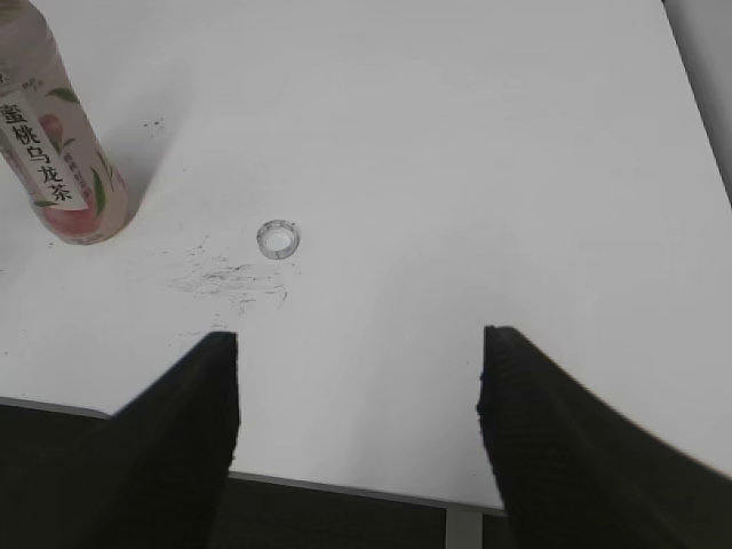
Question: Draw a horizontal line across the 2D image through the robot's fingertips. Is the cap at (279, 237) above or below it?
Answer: In the 2D image, the cap at (279, 237) is above the robot's fingertips.

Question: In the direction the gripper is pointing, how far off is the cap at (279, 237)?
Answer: 12.0 inches from the fingertips.

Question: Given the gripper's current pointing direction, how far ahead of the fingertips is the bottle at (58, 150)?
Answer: Approx. 10.4 inches.

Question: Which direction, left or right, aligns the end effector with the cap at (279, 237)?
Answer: The cap at (279, 237)? left.

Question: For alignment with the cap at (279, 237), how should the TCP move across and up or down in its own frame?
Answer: Shift 2.4 inches to the left and 3.8 inches down.

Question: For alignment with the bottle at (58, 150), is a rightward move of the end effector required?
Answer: No.

